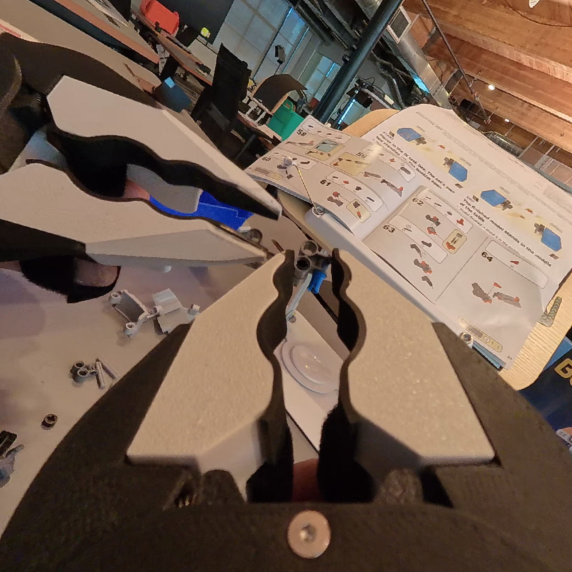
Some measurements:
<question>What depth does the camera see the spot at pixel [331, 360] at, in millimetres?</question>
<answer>I'd say 506 mm.</answer>
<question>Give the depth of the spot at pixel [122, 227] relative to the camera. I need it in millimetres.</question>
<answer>Approximately 136 mm.</answer>
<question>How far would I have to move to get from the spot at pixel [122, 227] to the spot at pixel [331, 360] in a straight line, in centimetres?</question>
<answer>41.2 cm or so.</answer>
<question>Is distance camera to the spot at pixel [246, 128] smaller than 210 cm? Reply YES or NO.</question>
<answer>NO</answer>
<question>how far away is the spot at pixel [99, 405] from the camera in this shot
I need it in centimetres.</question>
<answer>Looks like 7.5 cm.</answer>
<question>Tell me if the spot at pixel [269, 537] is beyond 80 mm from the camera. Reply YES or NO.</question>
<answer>NO</answer>
